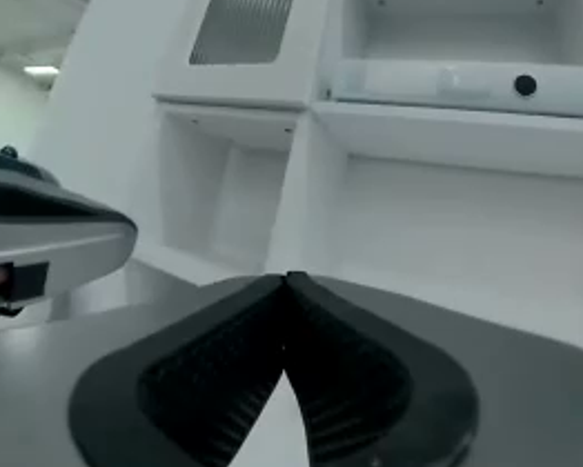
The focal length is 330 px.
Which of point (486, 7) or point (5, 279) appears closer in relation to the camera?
point (5, 279)

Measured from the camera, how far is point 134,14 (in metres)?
0.948

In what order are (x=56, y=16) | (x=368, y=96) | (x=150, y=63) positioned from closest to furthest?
(x=368, y=96) < (x=150, y=63) < (x=56, y=16)

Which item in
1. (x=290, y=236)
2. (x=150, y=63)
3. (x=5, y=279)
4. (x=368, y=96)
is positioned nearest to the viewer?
(x=5, y=279)

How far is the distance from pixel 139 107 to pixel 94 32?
559mm

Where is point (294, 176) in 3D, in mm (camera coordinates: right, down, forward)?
(4, -70, 426)

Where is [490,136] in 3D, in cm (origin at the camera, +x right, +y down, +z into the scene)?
(24.6, -10.4, 36.9)

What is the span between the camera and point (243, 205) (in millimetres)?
702

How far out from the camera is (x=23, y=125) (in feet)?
15.307

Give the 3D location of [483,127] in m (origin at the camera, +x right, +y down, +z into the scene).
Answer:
(0.223, -0.108, 0.345)

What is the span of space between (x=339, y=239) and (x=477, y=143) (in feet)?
0.985

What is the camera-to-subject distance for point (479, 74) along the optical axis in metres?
0.325

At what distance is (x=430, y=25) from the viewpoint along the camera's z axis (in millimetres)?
567

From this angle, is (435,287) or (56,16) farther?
(56,16)

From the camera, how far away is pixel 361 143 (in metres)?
0.524

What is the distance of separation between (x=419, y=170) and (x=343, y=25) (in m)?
0.288

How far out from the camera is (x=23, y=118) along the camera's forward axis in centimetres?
464.5

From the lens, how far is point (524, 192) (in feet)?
1.691

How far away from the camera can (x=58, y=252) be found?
0.133 metres

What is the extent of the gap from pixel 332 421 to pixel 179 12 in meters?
1.105

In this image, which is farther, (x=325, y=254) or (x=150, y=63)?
(x=150, y=63)

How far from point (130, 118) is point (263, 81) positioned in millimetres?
646

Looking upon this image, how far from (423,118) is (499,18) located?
41.2 cm
